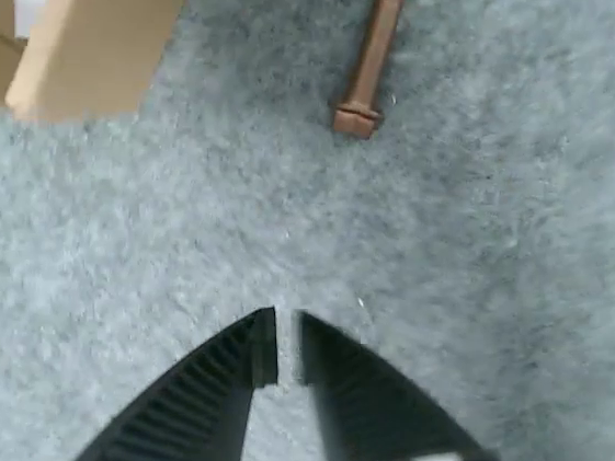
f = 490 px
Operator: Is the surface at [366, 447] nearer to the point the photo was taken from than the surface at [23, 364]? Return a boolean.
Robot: true
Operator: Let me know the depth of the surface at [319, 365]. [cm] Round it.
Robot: 11
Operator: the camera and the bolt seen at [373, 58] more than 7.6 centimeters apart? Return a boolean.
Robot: true
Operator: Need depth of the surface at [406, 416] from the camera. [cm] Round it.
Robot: 9
